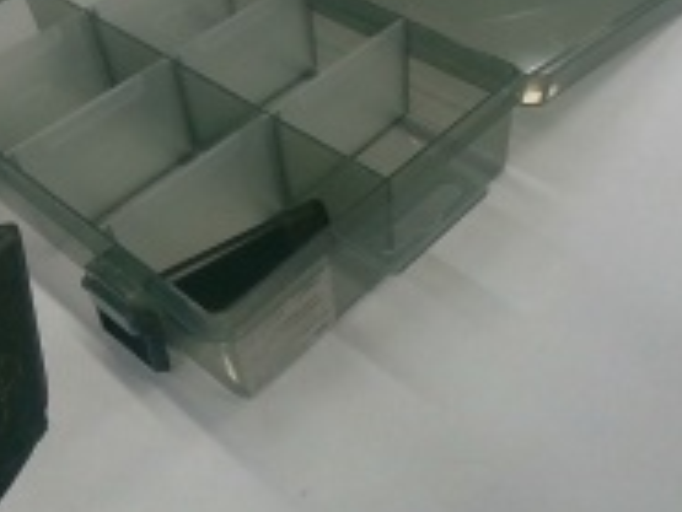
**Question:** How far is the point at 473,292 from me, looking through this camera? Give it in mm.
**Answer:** 246 millimetres

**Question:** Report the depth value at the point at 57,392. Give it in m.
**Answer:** 0.234 metres

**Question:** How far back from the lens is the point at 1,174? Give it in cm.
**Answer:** 24.6 centimetres

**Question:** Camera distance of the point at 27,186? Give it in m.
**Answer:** 0.236 metres

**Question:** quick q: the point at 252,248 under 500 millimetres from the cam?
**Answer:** yes

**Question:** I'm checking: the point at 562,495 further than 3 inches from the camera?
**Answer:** yes

